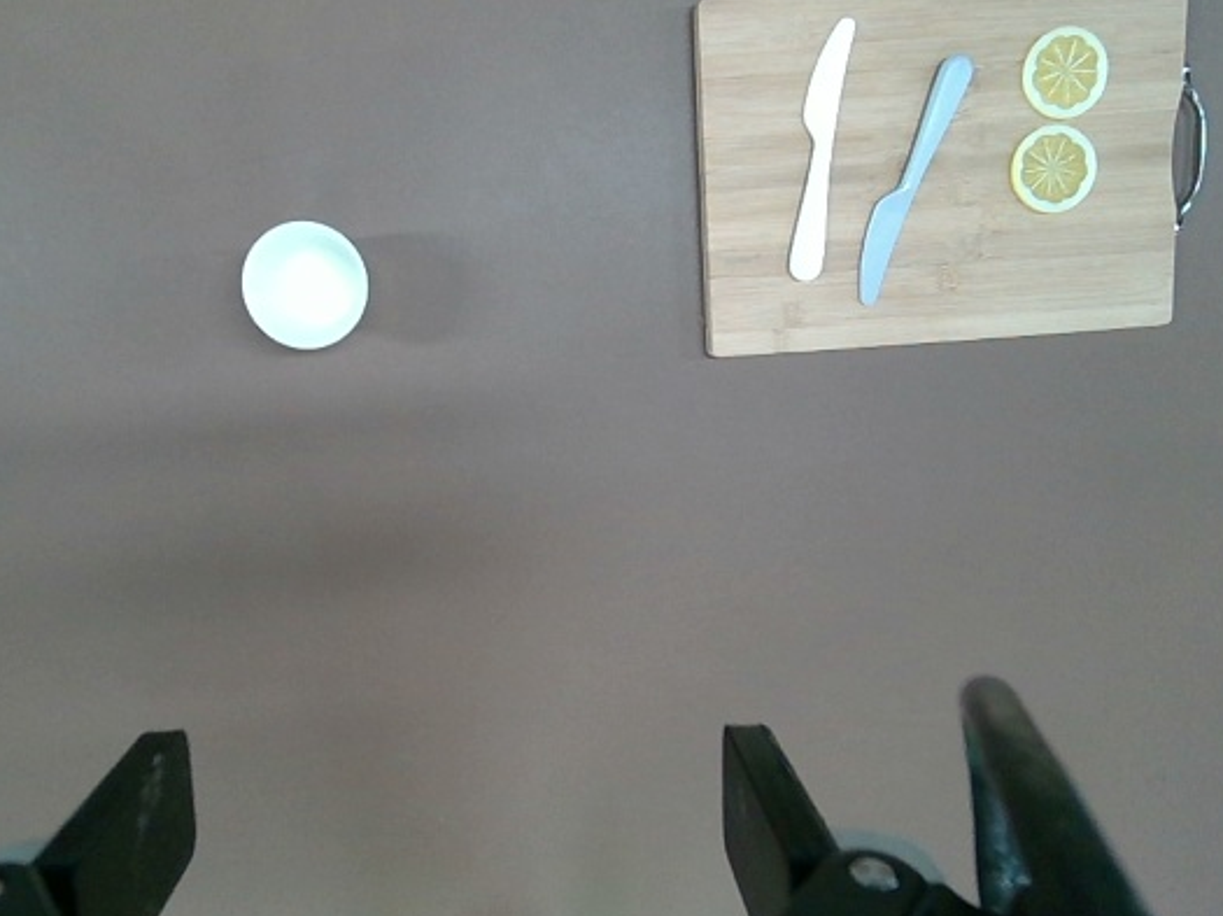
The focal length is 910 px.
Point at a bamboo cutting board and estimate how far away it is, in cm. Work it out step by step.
Location: (984, 266)
Opposite edges: (702, 178), (1169, 149)
Size in pixels = √((1169 − 702)² + (178 − 149)²) = 468 px
True size ≈ 32.5 cm
Depth = focal length × true size ÷ size in pixels = 910 × 32.5 ÷ 468 = 63.2 cm
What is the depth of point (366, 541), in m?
0.656
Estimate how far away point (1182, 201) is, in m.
0.630
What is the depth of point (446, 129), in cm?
61.5
